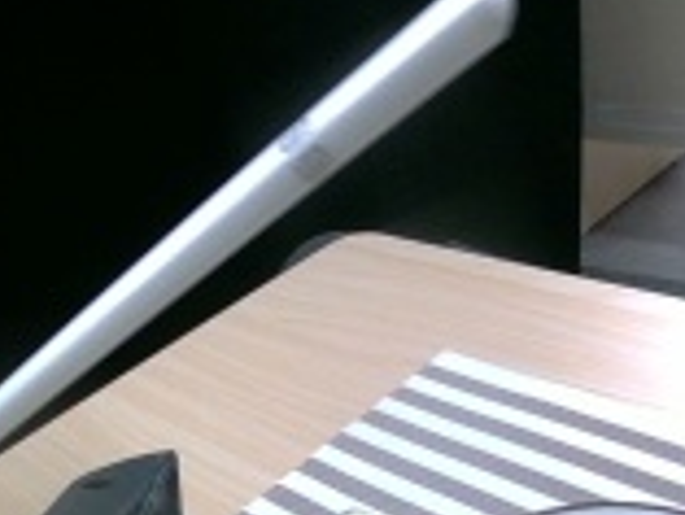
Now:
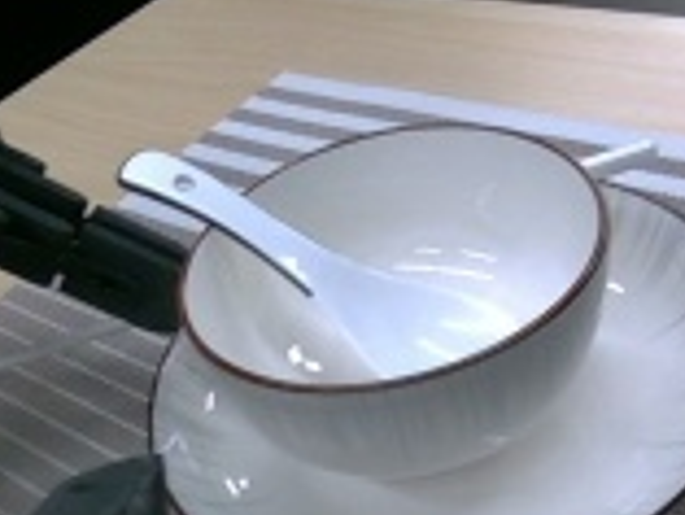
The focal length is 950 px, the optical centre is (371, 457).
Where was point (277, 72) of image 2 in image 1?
[438, 348]
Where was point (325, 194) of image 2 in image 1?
out of view
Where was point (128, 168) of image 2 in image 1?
out of view
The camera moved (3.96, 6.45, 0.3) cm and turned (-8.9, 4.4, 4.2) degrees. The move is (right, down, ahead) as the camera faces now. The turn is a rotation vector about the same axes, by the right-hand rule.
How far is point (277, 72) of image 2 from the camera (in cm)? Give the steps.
Match in image 1: (438, 348)
Lens distortion: small
Without the rotation = (438, 348) rotated by (8.9, -4.4, -4.2) degrees = (352, 193)
Parallax in y = 193 − 72 = 121 px
Pixels from centre = 193 − 457 = -264 px
Depth = (focal length × move down − pixels from centre × move ahead) ÷ parallax = (950 × 6.45 − (-264) × 0.3) ÷ 121 = (6127.5 − (-79.2)) ÷ 121 = 6206.7 ÷ 121 = 51.3 cm
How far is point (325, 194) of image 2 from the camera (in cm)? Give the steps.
Match in image 1: out of view, so can't triangulate
Depth by eye ≈ 29.1 cm
